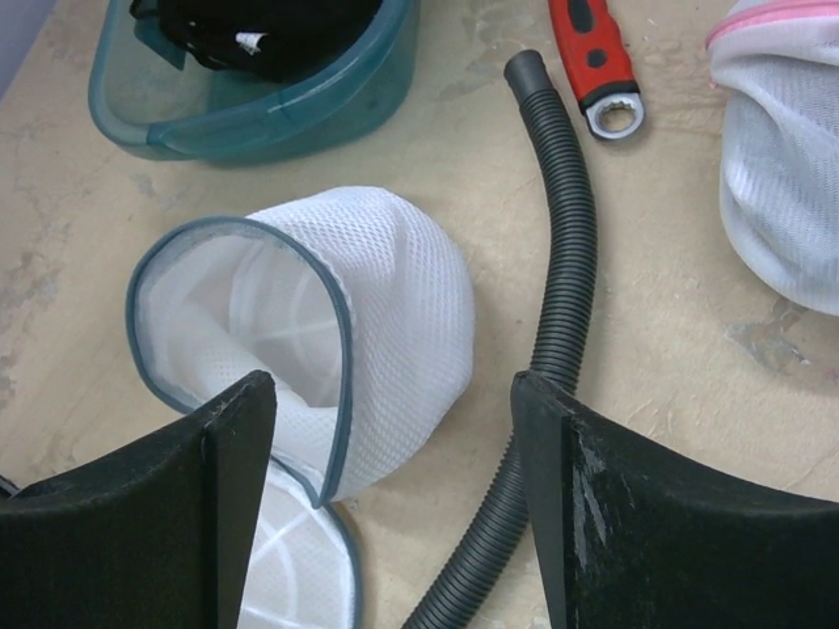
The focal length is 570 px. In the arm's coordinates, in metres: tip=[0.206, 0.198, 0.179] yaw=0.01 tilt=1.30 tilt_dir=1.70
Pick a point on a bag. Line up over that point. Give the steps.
Bag: pixel (830, 66)
Going straight down, the gripper lands at: (526, 464)
Offset right in the image ~ 0.141 m
Offset up in the image ~ 0.120 m
Image right, in the arm's axes = (cos(yaw), sin(yaw)) = (cos(0.01), sin(0.01)) = (1.000, 0.010)
Image up, in the arm's axes = (-sin(yaw), cos(yaw)) = (-0.010, 1.000)
Move = offset right * image right + offset up * image up = 0.141 * (1.000, 0.010) + 0.120 * (-0.010, 1.000) = (0.140, 0.121) m
New position = tip + move = (0.206, 0.198) + (0.140, 0.121) = (0.346, 0.319) m
Distance to move = sqrt(0.140**2 + 0.121**2) = 0.185 m
Already lined up (within 0.02 m)? 0.185 >= 0.02, so no
